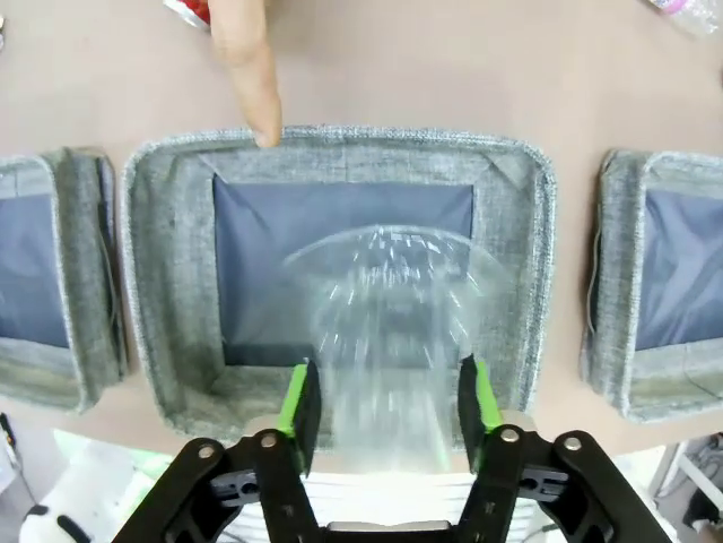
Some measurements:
I'd like the distance from the camera to point 84,63.
[a] 11.3 inches [b] 1.3 inches [c] 2.7 inches [d] 5.6 inches
Answer:
a
Camera-to-point 624,274 range?
[a] 20.4 inches [b] 10.6 inches
Answer:
b
what is distance of point 478,221 to the camera
[a] 21.3 inches [b] 7.0 inches [c] 4.0 inches [d] 12.2 inches
Answer:
d
Point 499,517 or point 511,241, farther from camera?
[a] point 511,241 [b] point 499,517
Answer:
a
Find the depth of point 55,466.
[a] 25.1 inches [b] 37.9 inches [c] 57.3 inches [d] 16.6 inches
Answer:
c
In this photo, does point 173,286 lie less than 6 inches from the point the shot was taken from?
[a] No [b] Yes
Answer:
a
